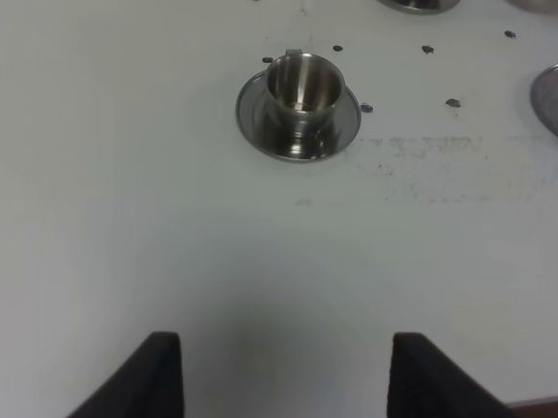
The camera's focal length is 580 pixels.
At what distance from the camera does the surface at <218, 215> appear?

approx. 0.35 m

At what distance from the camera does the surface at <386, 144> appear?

approx. 0.39 m

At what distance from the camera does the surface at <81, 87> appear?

approx. 0.40 m

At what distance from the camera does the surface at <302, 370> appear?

approx. 0.30 m

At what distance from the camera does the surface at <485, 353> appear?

approx. 0.31 m

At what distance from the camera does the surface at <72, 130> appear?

approx. 0.38 m

